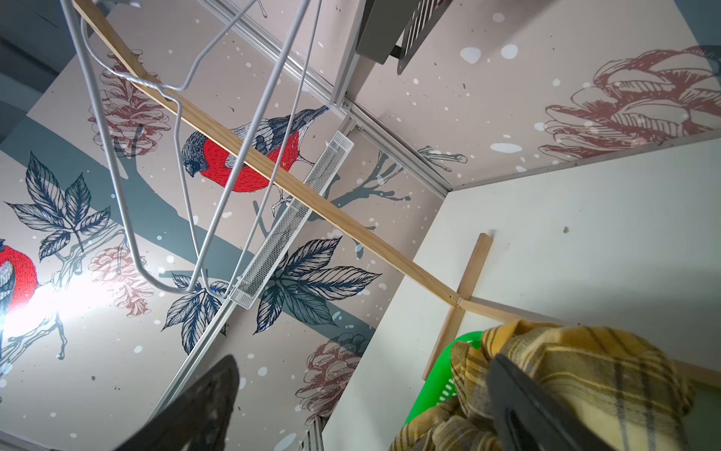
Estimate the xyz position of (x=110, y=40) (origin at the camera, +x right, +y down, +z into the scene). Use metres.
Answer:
(-0.266, -0.180, 0.267)

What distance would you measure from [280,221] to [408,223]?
1.268 feet

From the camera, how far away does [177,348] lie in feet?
2.087

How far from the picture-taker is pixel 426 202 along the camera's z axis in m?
0.815

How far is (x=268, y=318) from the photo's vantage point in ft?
2.261

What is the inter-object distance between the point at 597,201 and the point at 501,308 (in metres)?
0.196

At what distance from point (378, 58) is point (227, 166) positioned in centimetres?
52.7

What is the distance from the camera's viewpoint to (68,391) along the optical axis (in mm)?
579

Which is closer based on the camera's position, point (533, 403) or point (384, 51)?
point (533, 403)

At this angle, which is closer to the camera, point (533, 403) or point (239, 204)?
point (533, 403)

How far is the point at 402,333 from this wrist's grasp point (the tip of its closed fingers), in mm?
528

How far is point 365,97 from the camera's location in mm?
682

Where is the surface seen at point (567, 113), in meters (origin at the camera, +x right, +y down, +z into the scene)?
(0.332, -0.165, 0.408)

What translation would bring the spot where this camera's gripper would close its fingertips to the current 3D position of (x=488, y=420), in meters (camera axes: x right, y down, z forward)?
(0.123, 0.129, 0.151)

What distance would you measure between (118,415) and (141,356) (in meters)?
0.133

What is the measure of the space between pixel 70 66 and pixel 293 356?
839mm

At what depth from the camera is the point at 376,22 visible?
248 millimetres

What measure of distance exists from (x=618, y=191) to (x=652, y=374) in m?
0.298

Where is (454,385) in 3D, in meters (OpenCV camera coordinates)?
(0.105, 0.171, 0.286)

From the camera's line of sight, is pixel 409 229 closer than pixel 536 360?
No

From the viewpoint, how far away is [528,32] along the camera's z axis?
1.155 ft

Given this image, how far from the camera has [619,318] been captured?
269 millimetres

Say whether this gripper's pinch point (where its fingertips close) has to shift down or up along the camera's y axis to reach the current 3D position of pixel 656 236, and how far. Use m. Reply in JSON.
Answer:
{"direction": "up", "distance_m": 0.036}

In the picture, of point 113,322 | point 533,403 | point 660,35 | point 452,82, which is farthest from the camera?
point 113,322

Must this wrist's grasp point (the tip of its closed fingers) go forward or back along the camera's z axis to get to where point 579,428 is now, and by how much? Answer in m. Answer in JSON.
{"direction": "back", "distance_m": 0.035}

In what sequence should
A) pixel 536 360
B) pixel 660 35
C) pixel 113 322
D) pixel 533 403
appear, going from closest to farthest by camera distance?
pixel 533 403, pixel 536 360, pixel 660 35, pixel 113 322

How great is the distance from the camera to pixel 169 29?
62.0cm
